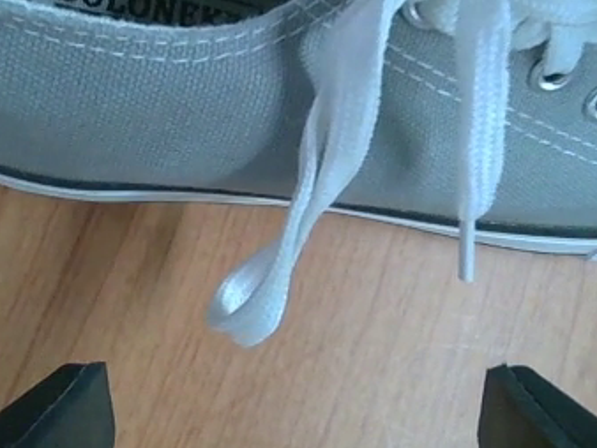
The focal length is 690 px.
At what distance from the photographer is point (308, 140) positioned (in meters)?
0.12

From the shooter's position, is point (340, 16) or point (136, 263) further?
point (136, 263)

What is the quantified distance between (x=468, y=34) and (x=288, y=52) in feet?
0.10

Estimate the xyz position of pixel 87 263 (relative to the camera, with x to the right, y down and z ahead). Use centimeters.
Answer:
(-4.9, 0.9, 16.1)

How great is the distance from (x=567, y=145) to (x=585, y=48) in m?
0.02

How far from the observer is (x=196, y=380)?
169 mm

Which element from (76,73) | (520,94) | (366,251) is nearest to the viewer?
(76,73)

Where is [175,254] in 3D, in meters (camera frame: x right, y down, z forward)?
(-0.029, 0.007, 0.167)

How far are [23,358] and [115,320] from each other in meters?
0.02

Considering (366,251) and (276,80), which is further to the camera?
(366,251)

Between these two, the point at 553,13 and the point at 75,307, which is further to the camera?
the point at 75,307

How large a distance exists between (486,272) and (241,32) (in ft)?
0.35

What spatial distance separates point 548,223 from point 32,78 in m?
0.12

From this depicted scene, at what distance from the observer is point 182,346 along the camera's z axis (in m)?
0.17

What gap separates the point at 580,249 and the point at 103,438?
0.12m

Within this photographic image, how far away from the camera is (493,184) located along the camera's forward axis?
12.0 cm

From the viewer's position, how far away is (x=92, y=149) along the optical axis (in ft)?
0.39

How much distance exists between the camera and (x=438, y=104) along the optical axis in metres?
0.13

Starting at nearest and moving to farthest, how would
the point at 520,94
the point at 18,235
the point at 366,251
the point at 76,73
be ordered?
the point at 76,73 → the point at 520,94 → the point at 18,235 → the point at 366,251

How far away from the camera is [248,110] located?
11.8 centimetres

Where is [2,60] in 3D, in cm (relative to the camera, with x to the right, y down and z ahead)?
(-4.4, -2.4, 10.1)

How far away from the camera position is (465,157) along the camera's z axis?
0.12 metres

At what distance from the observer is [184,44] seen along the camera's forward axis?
0.357 ft
